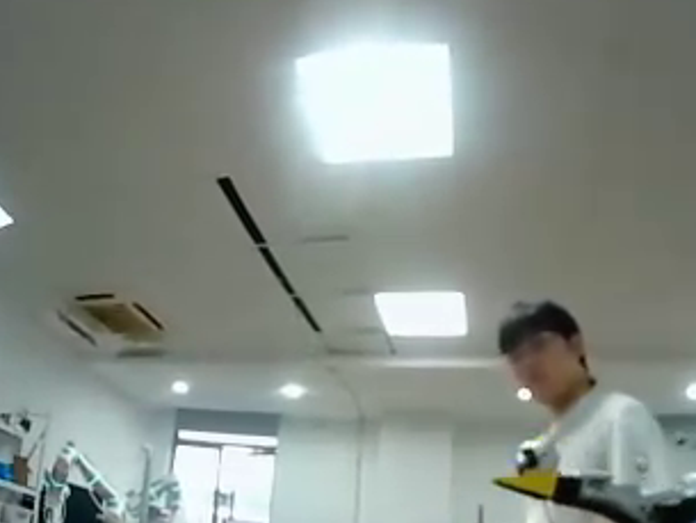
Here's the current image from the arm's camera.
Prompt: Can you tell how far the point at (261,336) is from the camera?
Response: Looks like 158.0 in.

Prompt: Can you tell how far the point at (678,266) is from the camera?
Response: Looks like 96.6 in.

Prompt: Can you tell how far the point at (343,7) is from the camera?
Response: Looks like 62.7 in.

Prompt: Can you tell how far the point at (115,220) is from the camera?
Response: Looks like 109.9 in.

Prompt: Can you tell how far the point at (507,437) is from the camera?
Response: Looks like 186.4 in.

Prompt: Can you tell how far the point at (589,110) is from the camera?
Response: Looks like 68.9 in.

